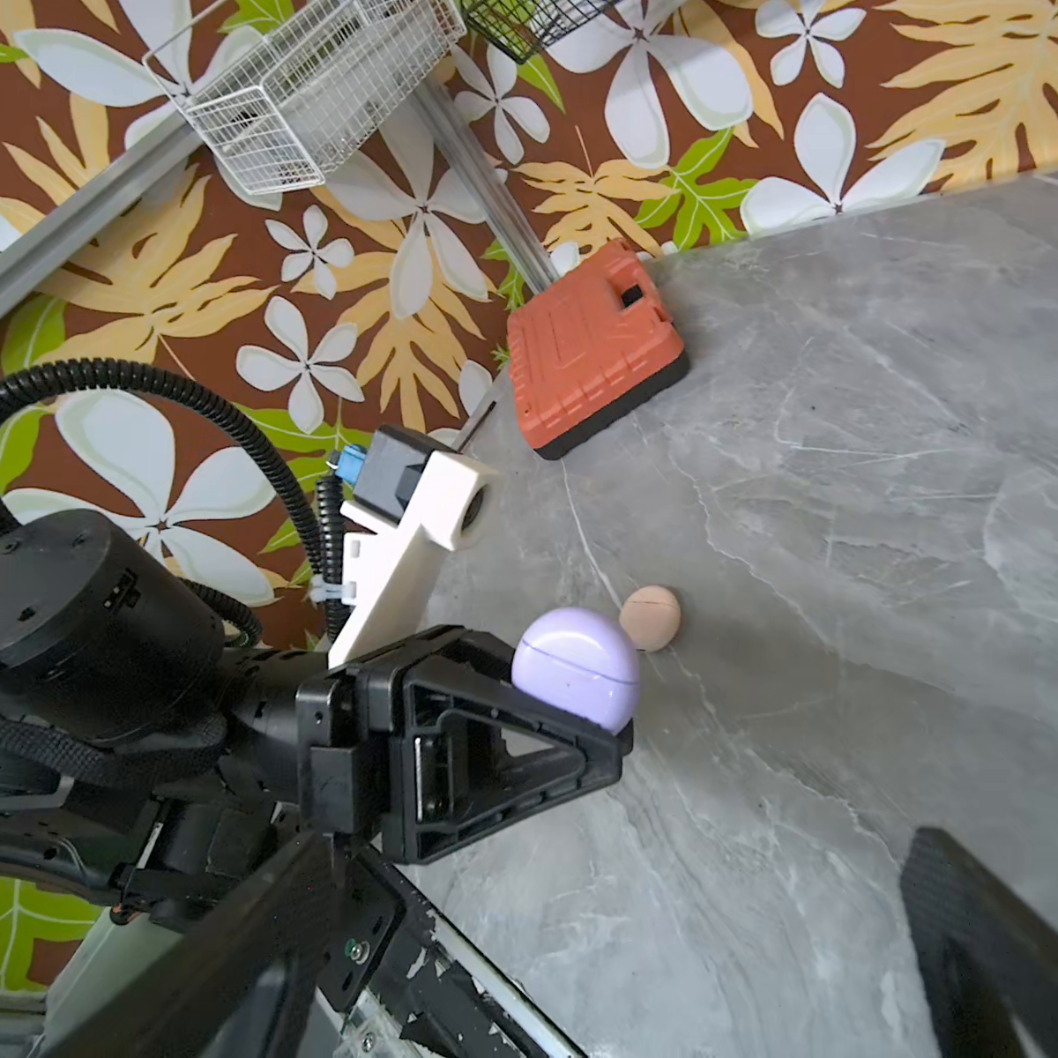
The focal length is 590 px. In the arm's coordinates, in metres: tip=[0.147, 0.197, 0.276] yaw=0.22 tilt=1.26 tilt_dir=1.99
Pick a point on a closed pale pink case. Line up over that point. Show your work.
Closed pale pink case: pixel (651, 620)
Going straight down, the gripper lands at: (919, 1027)
Error right in the picture: about -0.110 m
Error up in the picture: about 0.226 m
Picture right, in the arm's axes = (cos(yaw), sin(yaw)) = (cos(0.22), sin(0.22)) = (0.976, 0.218)
Picture up, in the arm's axes = (-sin(yaw), cos(yaw)) = (-0.218, 0.976)
Move = error right * picture right + error up * picture up = -0.110 * (0.976, 0.218) + 0.226 * (-0.218, 0.976) = (-0.157, 0.197) m
Goal = tip + move = (0.147, 0.197) + (-0.157, 0.197) = (-0.010, 0.394) m
Distance to move = sqrt((-0.157)^2 + 0.197^2) = 0.252 m
Lined up already (within 0.02 m)? 0.252 >= 0.02, so no
